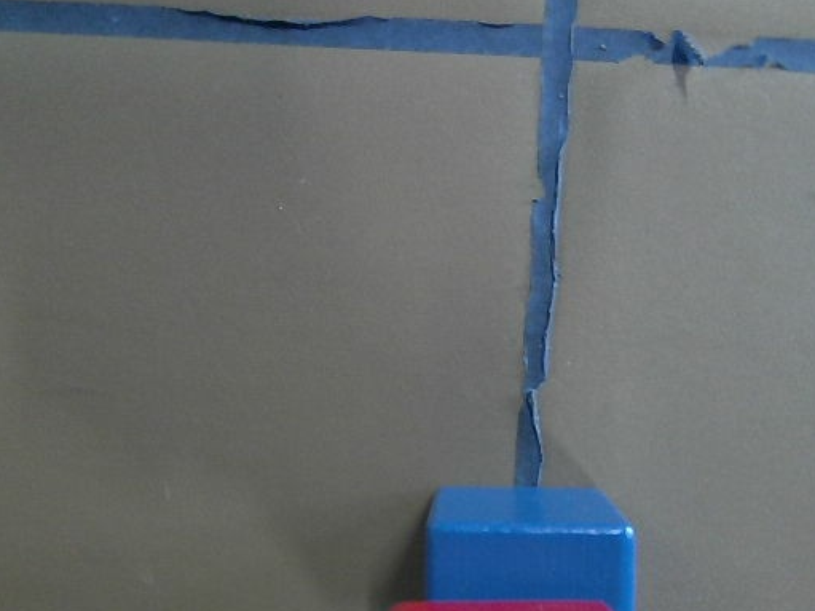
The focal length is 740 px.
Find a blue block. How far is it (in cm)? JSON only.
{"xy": [519, 543], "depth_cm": 17.4}
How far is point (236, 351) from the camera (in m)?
0.224
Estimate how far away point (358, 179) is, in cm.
22.2
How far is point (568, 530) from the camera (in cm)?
17.4
